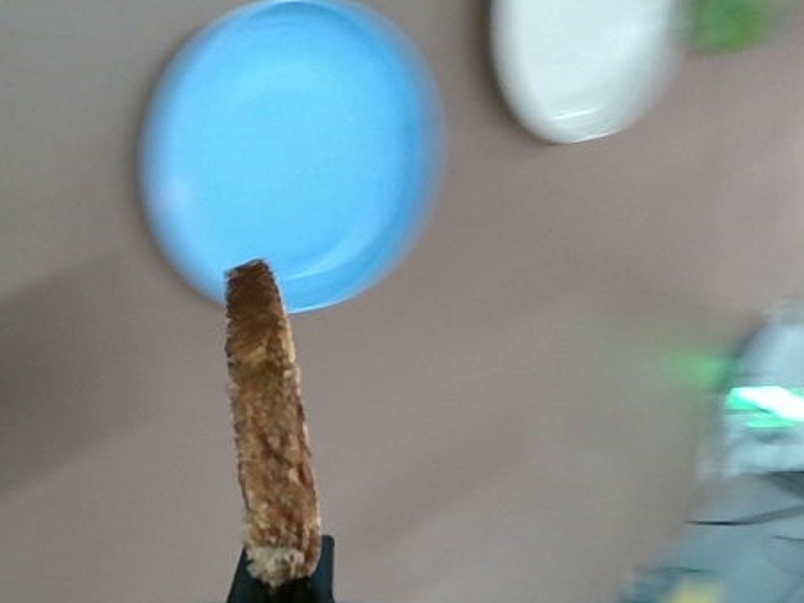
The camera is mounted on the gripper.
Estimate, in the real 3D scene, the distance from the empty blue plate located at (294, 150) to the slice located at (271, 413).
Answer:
~352 mm
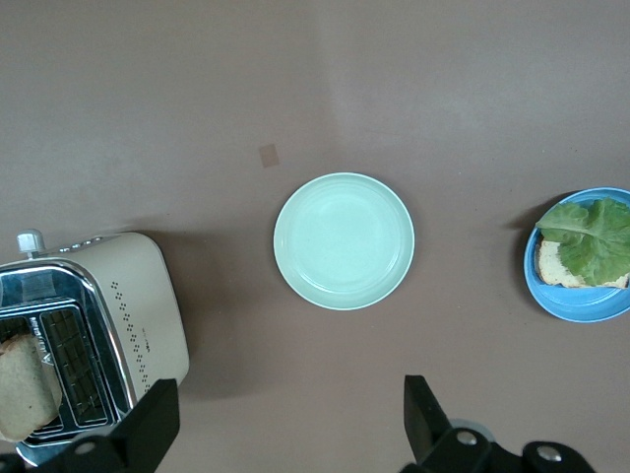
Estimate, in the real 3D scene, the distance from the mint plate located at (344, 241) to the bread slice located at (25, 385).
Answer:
~414 mm
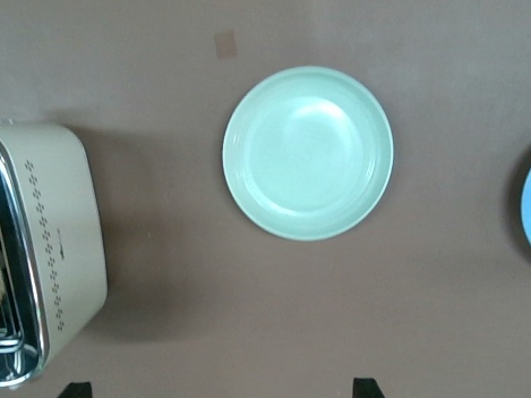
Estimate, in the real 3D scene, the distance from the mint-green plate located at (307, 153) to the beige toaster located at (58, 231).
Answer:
~291 mm
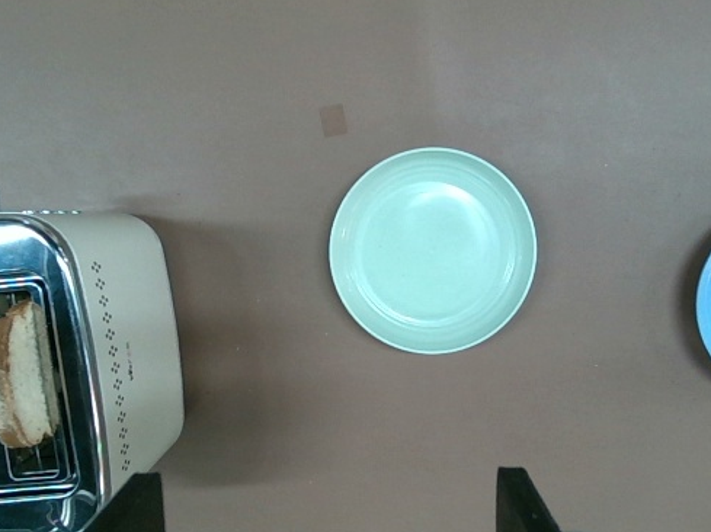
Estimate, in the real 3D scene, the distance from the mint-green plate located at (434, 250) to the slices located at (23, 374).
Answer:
~360 mm
